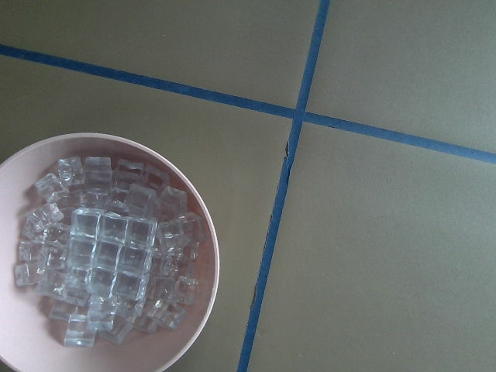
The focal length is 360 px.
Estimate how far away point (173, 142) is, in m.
0.37
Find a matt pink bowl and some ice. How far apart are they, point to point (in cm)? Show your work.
Matt pink bowl: pixel (32, 348), depth ≈ 30.2 cm
Ice: pixel (70, 167), depth ≈ 31.5 cm
Offset in the image plane ≈ 15.7 cm
Depth offset = 31.5 − 30.2 = 1.3 cm
Distance = √(offset in the image plane² + depth offset²) = √(15.7² + 1.3²) = 15.8 cm
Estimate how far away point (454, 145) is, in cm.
37.3
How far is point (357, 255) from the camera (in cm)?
37.5
